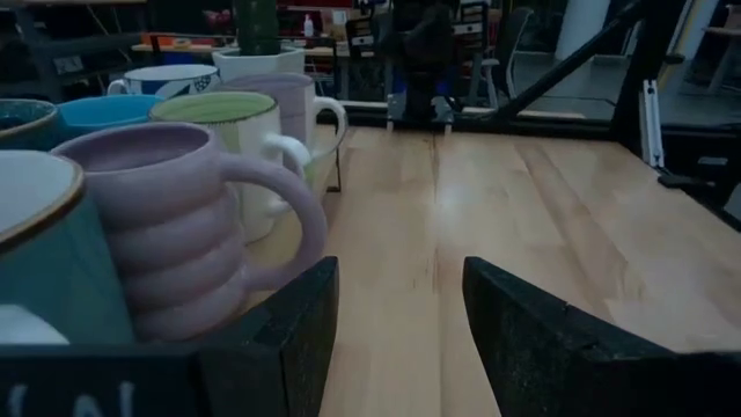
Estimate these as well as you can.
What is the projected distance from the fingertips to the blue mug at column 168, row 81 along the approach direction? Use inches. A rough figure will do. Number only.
10
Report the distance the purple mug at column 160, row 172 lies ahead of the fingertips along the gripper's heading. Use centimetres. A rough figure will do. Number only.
6
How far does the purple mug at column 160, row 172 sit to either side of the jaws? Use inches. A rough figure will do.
left 4
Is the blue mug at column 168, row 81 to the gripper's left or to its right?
left
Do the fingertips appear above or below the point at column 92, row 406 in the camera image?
above
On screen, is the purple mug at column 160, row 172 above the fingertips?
yes
